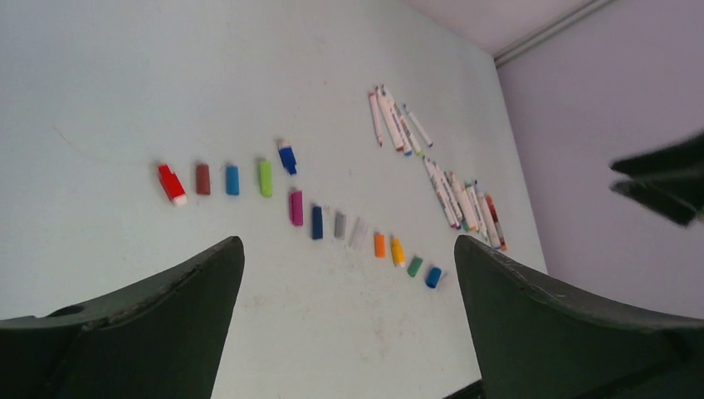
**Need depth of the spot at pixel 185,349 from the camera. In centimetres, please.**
9.6 centimetres

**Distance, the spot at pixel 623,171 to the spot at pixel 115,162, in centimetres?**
56.3 centimetres

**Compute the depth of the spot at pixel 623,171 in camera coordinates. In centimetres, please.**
44.2 centimetres

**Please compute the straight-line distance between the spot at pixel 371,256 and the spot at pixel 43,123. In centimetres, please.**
36.4 centimetres

